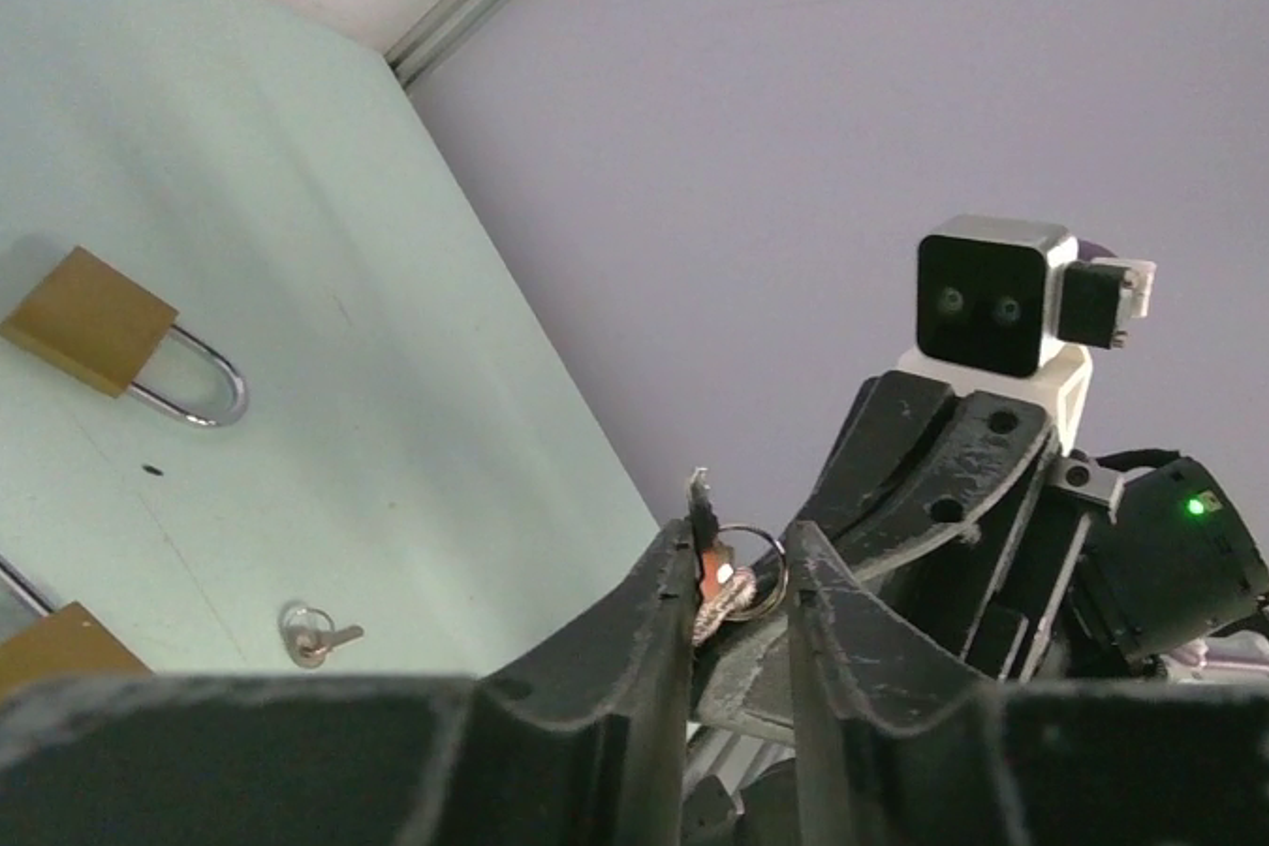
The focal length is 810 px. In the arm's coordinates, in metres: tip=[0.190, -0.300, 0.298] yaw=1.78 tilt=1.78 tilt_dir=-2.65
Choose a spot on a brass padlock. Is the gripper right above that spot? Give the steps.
Brass padlock: pixel (93, 324)
Where the gripper would land: below the image
Error right in the image ≈ -0.144 m
Error up in the image ≈ 0.229 m
Image right, in the arm's axes = (cos(yaw), sin(yaw)) = (cos(1.78), sin(1.78)) = (-0.208, 0.978)
Image up, in the arm's axes = (-sin(yaw), cos(yaw)) = (-0.978, -0.208)
Move = error right × image right + error up × image up = -0.144 × (-0.208, 0.978) + 0.229 × (-0.978, -0.208) = (-0.194, -0.188) m
Target = tip + move = (0.190, -0.300) + (-0.194, -0.188) = (-0.004, -0.488) m
Length of the move = √((-0.194)² + (-0.188)²) = 0.270 m
Lined up (within 0.02 m)? 0.270 ≥ 0.02, so no
